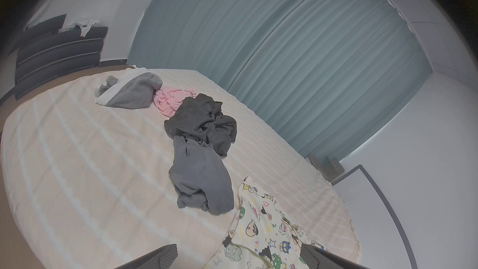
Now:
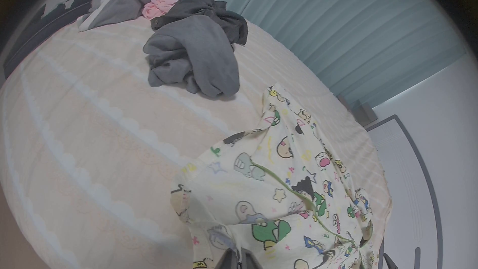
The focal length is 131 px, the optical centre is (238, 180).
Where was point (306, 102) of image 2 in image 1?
[278, 186]
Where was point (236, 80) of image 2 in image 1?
[232, 203]
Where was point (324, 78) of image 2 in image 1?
[296, 142]
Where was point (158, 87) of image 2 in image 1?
[184, 209]
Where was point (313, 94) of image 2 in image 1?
[285, 172]
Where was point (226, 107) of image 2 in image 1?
[224, 219]
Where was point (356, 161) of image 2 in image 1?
[321, 222]
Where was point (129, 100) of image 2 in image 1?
[169, 222]
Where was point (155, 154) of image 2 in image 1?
[193, 261]
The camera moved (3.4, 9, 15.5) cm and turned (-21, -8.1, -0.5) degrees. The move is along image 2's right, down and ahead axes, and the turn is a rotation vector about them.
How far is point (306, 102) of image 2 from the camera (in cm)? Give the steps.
Same point in image 1: (278, 186)
Lens distortion: too large to triangulate
Depth by eye ≈ 37.4 cm
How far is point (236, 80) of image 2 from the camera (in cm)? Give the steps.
Same point in image 1: (232, 203)
Lens distortion: too large to triangulate
Depth by eye ≈ 17.1 cm
